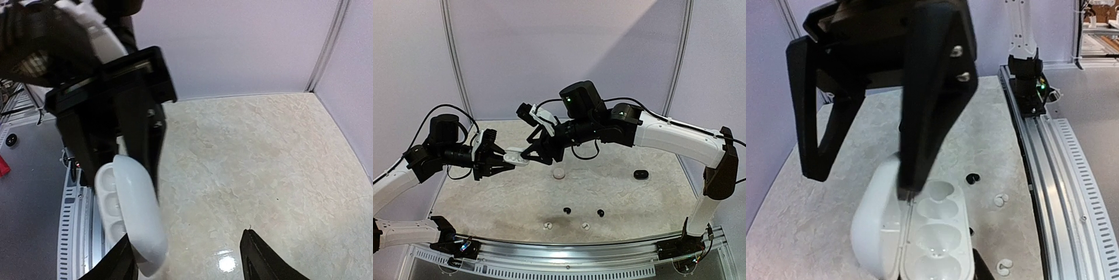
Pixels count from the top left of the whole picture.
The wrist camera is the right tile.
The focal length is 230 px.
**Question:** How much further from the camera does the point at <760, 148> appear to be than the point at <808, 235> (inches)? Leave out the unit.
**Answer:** 5.7

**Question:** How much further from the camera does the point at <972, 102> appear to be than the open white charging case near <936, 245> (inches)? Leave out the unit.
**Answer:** 23.2

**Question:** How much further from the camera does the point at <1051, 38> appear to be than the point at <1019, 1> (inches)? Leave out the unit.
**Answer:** 11.7

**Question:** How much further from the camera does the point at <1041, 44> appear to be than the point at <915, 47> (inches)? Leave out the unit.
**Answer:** 24.4

